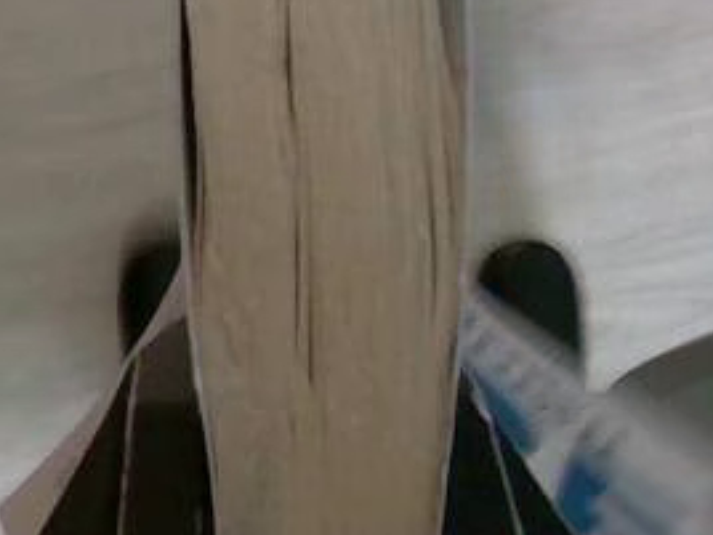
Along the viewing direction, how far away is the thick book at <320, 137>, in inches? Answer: 2.6 inches.
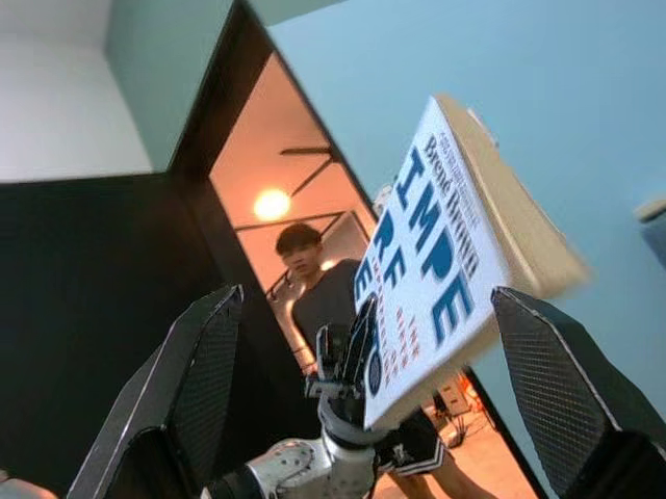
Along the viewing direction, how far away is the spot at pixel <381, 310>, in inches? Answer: 11.9 inches.
